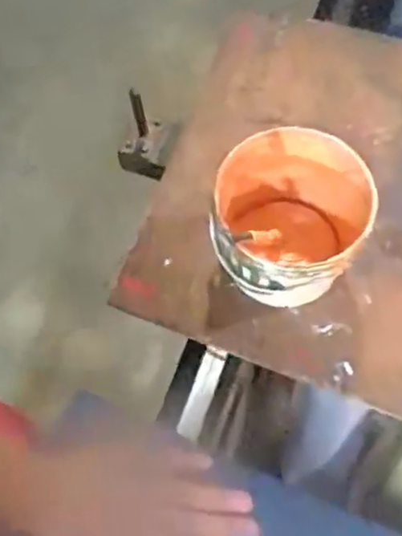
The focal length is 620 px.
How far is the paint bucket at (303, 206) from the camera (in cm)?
55.8
